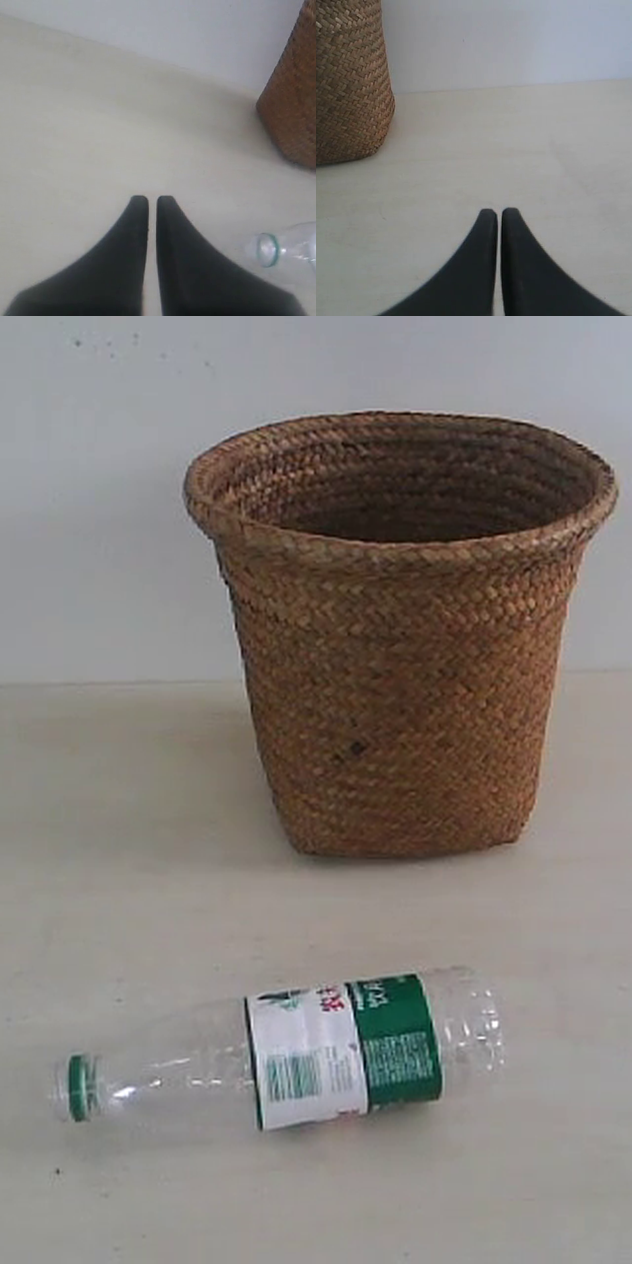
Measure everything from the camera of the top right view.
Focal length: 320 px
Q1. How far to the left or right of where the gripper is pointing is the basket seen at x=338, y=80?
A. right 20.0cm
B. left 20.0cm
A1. B.

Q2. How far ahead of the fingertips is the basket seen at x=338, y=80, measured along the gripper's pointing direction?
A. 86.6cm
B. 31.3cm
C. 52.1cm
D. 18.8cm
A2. B.

